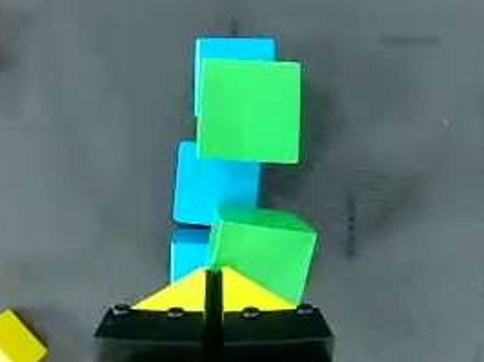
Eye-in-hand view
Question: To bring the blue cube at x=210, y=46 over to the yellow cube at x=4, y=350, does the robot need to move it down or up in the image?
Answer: down

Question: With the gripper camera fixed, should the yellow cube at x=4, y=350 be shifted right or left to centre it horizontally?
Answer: right

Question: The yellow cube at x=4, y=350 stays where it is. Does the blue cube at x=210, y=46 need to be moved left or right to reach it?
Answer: left

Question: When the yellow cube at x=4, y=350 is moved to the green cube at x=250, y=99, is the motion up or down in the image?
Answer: up

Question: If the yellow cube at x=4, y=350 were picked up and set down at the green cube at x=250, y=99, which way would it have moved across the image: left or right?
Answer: right

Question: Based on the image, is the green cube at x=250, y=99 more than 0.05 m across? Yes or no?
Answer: no

